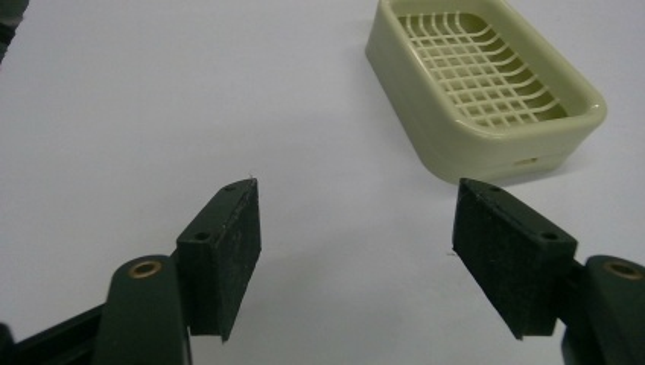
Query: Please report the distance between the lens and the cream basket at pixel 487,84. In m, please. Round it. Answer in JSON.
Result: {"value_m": 0.18}
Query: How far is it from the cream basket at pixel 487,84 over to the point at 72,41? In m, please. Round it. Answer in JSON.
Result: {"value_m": 0.24}
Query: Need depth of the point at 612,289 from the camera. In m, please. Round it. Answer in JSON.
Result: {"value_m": 0.06}
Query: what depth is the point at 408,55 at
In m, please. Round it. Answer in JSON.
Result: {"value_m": 0.17}
